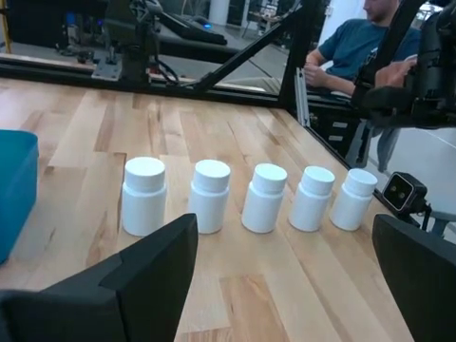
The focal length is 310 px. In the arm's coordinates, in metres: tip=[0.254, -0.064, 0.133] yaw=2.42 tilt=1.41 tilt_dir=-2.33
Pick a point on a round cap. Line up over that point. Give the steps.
Round cap: pixel (145, 167)
Where the gripper would land: below the picture
Offset right in the picture: about -0.097 m
Offset up in the picture: about 0.162 m
Picture right, in the arm's axes = (cos(yaw), sin(yaw)) = (cos(2.42), sin(2.42)) = (-0.751, 0.661)
Picture up, in the arm's axes = (-sin(yaw), cos(yaw)) = (-0.661, -0.751)
Move = offset right * picture right + offset up * picture up = -0.097 * (-0.751, 0.661) + 0.162 * (-0.661, -0.751) = (-0.034, -0.186) m
Goal = tip + move = (0.254, -0.064) + (-0.034, -0.186) = (0.220, -0.250) m
Distance to move = sqrt((-0.034)^2 + (-0.186)^2) = 0.189 m
Lined up already (within 0.02 m)? 0.189 >= 0.02, so no
